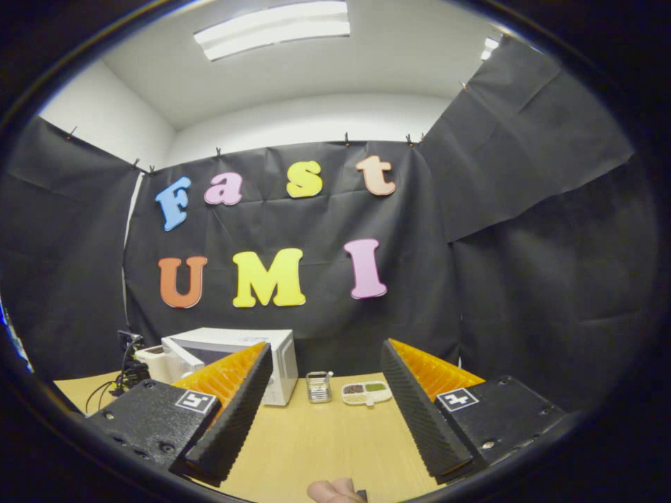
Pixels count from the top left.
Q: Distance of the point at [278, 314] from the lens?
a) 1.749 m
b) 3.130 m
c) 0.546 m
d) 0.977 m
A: d) 0.977 m
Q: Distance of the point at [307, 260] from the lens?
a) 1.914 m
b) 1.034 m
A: b) 1.034 m
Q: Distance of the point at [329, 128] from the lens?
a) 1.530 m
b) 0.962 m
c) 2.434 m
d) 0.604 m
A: a) 1.530 m
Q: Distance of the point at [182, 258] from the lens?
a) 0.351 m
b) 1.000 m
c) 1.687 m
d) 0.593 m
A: b) 1.000 m
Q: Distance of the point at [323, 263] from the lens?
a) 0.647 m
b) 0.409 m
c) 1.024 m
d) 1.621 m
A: c) 1.024 m
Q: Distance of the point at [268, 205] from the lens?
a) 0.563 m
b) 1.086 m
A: b) 1.086 m
